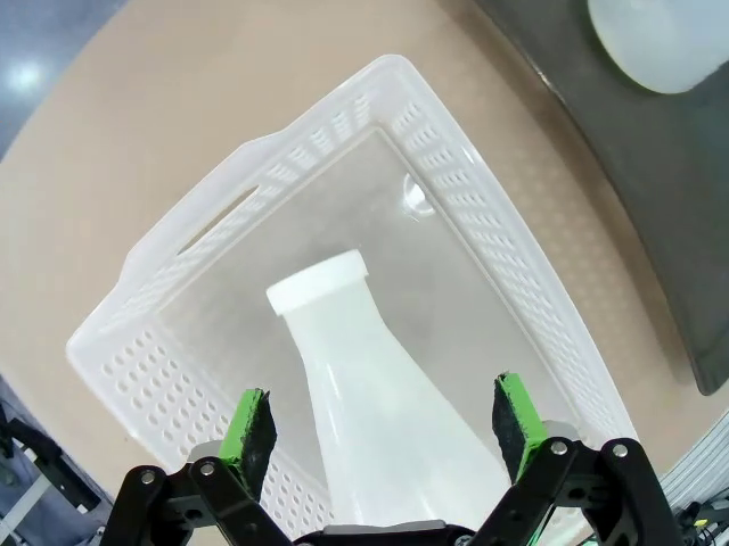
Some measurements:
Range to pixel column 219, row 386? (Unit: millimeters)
251
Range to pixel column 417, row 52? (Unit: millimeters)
213
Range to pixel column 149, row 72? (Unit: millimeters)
209
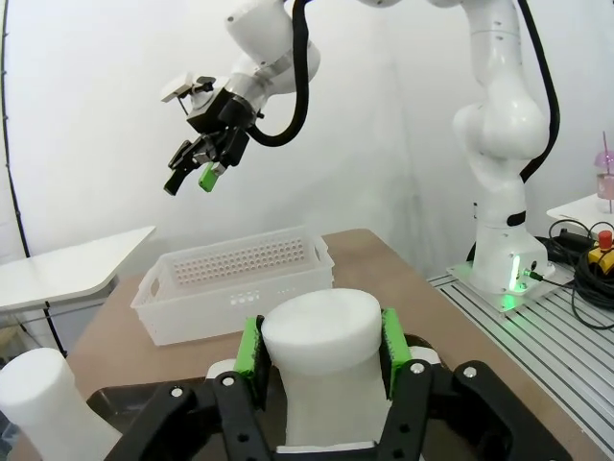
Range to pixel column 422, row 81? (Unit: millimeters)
1324
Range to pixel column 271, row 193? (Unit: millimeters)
1392
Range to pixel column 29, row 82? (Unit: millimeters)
1102
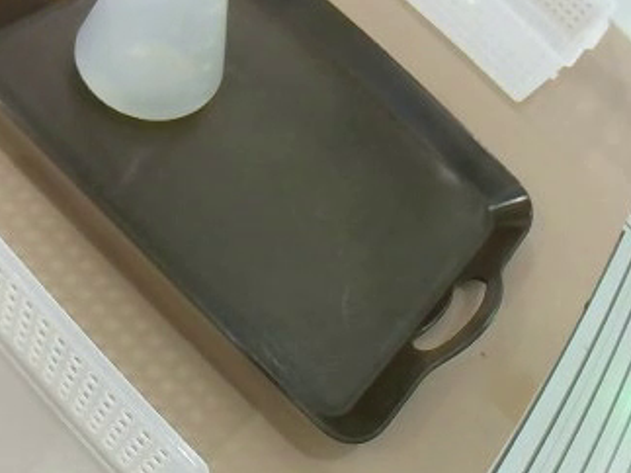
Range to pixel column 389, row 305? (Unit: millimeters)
476
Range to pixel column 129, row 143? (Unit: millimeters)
450
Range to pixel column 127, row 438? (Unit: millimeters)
321
